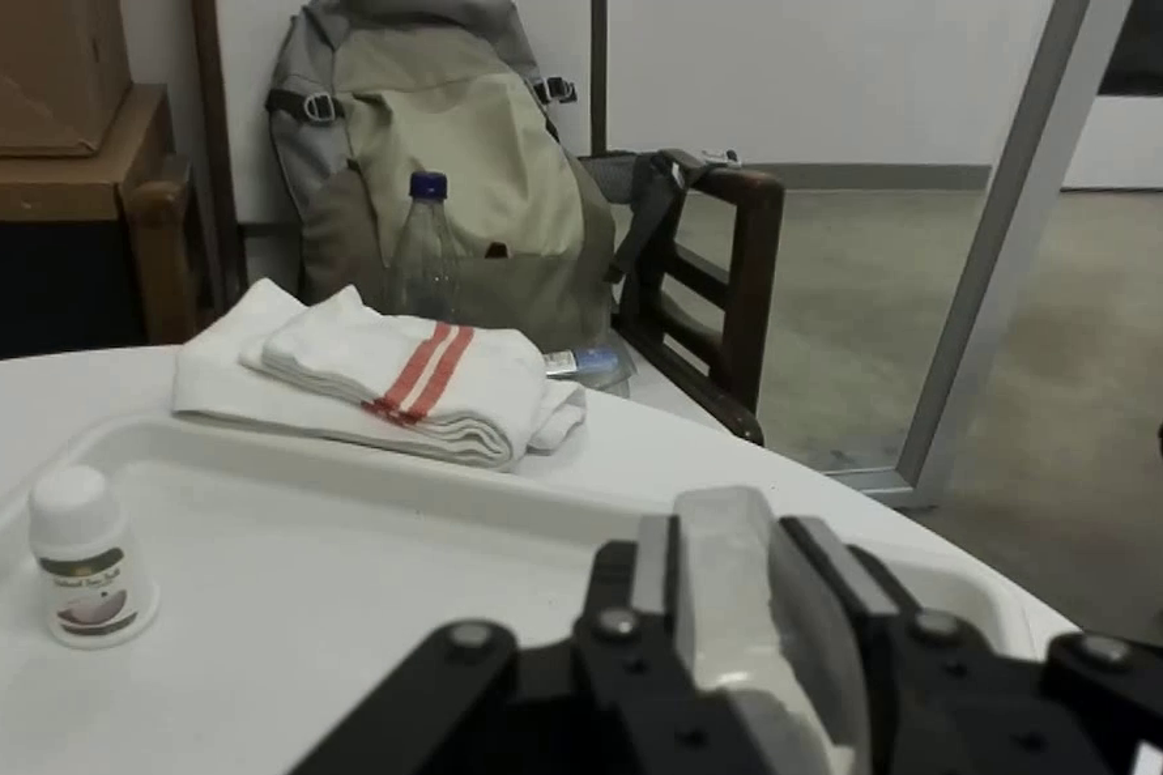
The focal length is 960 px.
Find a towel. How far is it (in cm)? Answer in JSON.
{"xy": [400, 383], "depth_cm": 51.3}
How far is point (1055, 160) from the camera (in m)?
1.595
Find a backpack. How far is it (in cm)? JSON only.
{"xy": [412, 89], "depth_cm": 104.6}
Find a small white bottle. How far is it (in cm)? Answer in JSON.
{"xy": [98, 590], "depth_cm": 38.4}
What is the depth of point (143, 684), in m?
0.390
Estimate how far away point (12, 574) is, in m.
0.427
